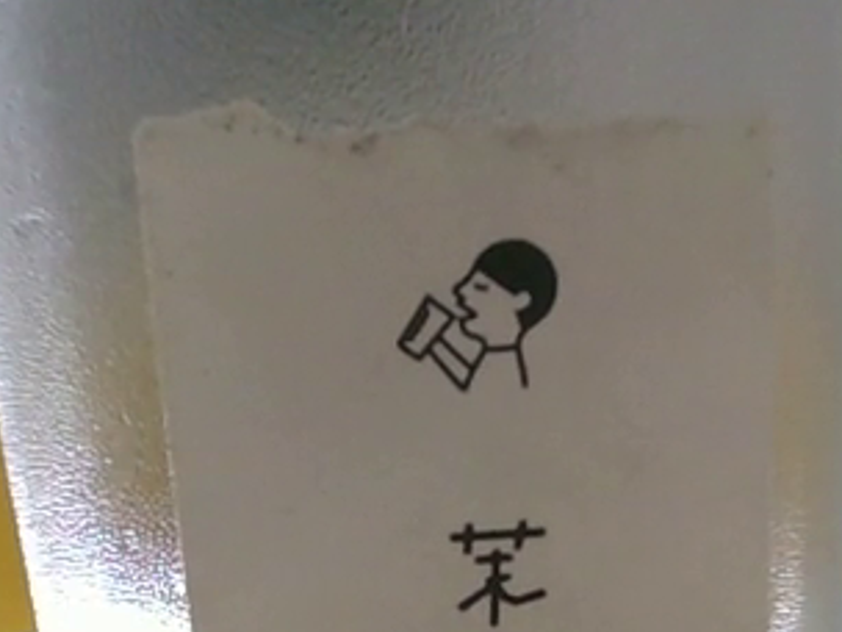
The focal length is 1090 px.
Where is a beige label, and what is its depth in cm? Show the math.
Pixel: (469, 361)
Endpoints: (192, 612), (765, 612)
Span in the image = 765 - 192 = 573 px
Real span ≈ 3.1 cm
Depth = focal length × real span / span in the image = 1090 × 3.1 / 573 = 5.9 cm
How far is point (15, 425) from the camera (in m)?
0.063
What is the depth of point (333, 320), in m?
0.055
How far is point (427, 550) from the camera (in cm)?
5.7
